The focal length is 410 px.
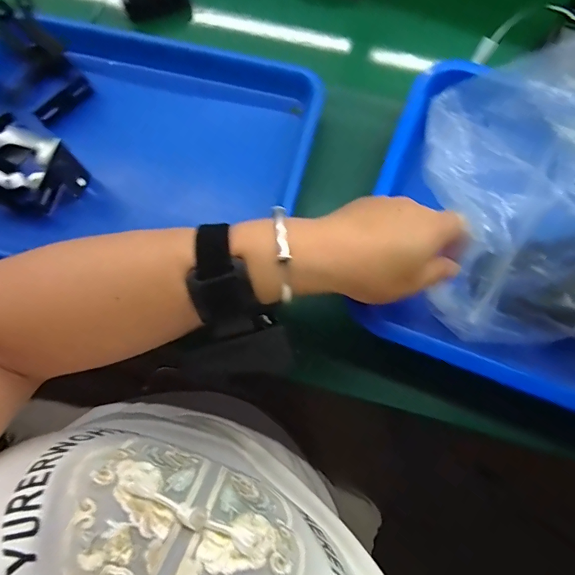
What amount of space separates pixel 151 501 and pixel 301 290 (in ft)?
0.460

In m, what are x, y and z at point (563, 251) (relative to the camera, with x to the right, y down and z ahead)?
(0.224, -0.030, 0.324)

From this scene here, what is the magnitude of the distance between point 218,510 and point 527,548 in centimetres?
77.5

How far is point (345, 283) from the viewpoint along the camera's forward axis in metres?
0.243

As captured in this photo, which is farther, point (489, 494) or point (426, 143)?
point (489, 494)

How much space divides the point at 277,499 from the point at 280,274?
149mm

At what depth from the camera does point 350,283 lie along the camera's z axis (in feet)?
0.799

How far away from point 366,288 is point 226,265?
85 mm

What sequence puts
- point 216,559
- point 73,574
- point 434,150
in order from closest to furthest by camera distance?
1. point 73,574
2. point 216,559
3. point 434,150

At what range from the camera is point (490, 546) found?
2.545ft

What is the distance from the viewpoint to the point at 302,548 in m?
0.245

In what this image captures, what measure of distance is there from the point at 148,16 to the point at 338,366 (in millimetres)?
429

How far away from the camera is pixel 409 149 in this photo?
0.340m

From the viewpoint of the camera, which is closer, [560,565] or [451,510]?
[560,565]

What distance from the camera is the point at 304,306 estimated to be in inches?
13.83

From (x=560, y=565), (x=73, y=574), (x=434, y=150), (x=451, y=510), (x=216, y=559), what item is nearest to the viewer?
(x=73, y=574)

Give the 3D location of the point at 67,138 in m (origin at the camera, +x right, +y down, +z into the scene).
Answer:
(-0.222, -0.153, 0.420)

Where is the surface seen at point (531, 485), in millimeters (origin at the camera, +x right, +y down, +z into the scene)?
(467, 374, 785)

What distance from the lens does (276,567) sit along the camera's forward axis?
0.751ft

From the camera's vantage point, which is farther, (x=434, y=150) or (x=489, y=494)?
(x=489, y=494)

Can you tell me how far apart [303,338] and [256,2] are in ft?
1.328

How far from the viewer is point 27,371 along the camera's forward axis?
25.0cm

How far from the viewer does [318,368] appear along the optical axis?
36.2 centimetres
